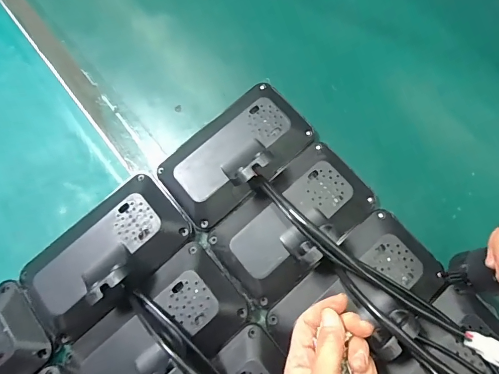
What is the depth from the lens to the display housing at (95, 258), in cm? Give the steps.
Edge pixels: (36, 314), (172, 203)
True size parallel to the image plane ≈ 16.6 cm
Apparent size = √((172 - 36)² + (314 - 203)²) = 176 px
Focal length ≈ 370 px
Distance = focal length · true size / apparent size = 370 · 16.6 / 176 = 34.9 cm
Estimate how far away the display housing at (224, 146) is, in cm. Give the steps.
Edge pixels: (177, 201), (292, 106)
True size parallel to the image plane ≈ 15.3 cm
Apparent size = √((292 - 177)² + (201 - 106)²) = 149 px
Distance = focal length · true size / apparent size = 370 · 15.3 / 149 = 38.0 cm
